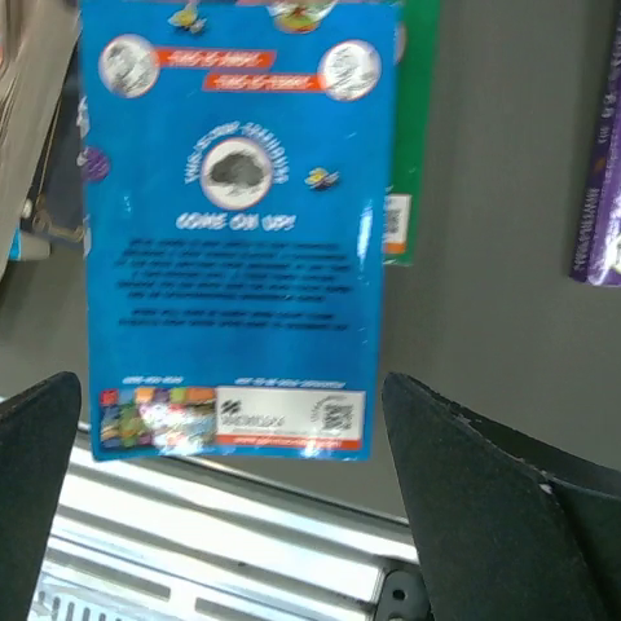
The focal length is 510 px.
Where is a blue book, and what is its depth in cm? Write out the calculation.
Position in the image: (241, 119)
Edge pixels: (89, 229), (382, 232)
Size in pixels = √((382 - 89)² + (232 - 229)²) = 293 px
Actual size ≈ 12.7 cm
Depth = focal length × actual size / size in pixels = 510 × 12.7 / 293 = 22.1 cm
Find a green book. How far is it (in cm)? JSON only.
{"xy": [403, 190], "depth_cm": 24.9}
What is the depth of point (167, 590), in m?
0.31
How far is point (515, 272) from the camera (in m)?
0.26
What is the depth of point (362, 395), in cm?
23.0
